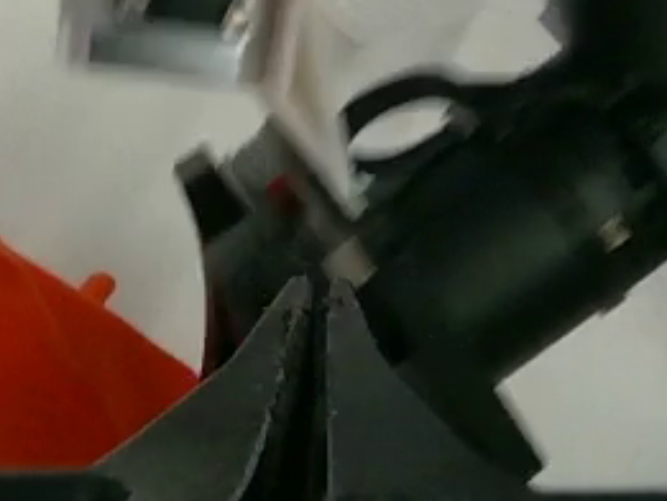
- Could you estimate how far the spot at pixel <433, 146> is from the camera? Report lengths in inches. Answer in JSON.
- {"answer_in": 9.5}
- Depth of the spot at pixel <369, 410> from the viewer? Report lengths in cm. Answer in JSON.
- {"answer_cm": 9.7}
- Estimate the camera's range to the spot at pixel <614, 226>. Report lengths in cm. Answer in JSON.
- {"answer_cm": 22.1}
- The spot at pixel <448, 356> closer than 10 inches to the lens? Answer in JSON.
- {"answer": true}
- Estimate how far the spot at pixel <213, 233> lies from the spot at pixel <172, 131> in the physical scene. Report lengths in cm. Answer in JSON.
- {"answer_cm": 20.7}
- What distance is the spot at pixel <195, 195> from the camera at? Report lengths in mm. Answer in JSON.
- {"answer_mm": 248}
